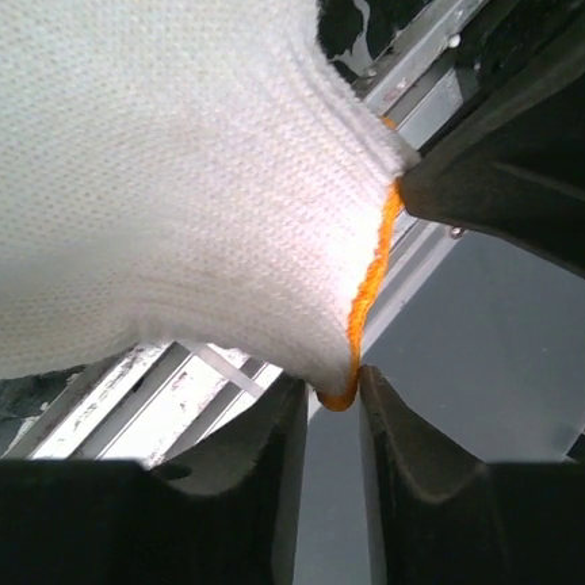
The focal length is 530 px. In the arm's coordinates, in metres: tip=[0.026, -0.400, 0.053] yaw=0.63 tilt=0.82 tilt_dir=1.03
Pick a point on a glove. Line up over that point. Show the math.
Glove: pixel (115, 168)
Going straight down, the gripper lands at: (332, 374)
Offset right in the image ≈ -0.039 m
Offset up in the image ≈ 0.064 m
Image right, in the arm's axes = (cos(yaw), sin(yaw)) = (cos(0.63), sin(0.63)) = (0.808, 0.589)
Image up, in the arm's axes = (-sin(yaw), cos(yaw)) = (-0.589, 0.808)
Move = offset right × image right + offset up × image up = -0.039 × (0.808, 0.589) + 0.064 × (-0.589, 0.808) = (-0.069, 0.029) m
Target = tip + move = (0.026, -0.400) + (-0.069, 0.029) = (-0.043, -0.371) m
Length of the move = √((-0.069)² + 0.029²) = 0.075 m
Lined up before moving (within 0.02 m)? 0.075 ≥ 0.02, so no
